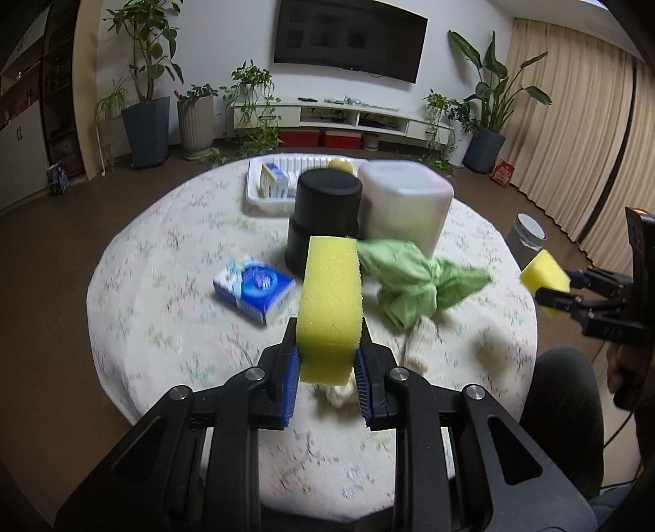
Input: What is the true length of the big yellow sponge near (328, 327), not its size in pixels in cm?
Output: Looks like 7.0 cm.
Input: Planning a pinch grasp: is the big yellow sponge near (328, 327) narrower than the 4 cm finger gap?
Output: yes
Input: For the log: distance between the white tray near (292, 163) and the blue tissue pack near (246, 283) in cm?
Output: It's about 35.4 cm.
